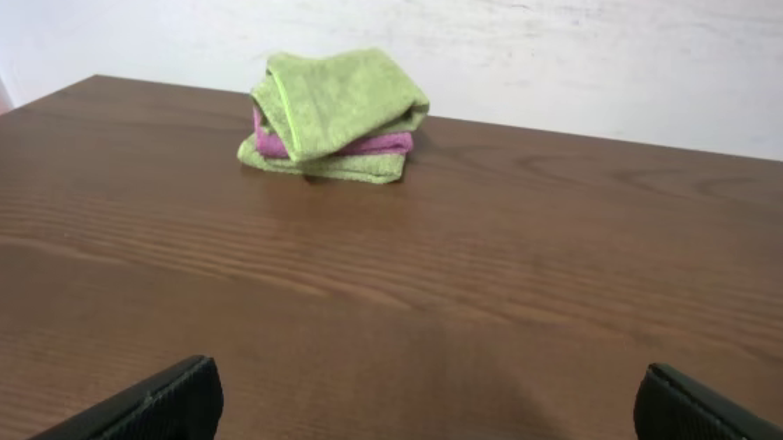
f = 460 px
- whats the distance gripper tips -> the green cloth at 368,168
- 37.8 cm
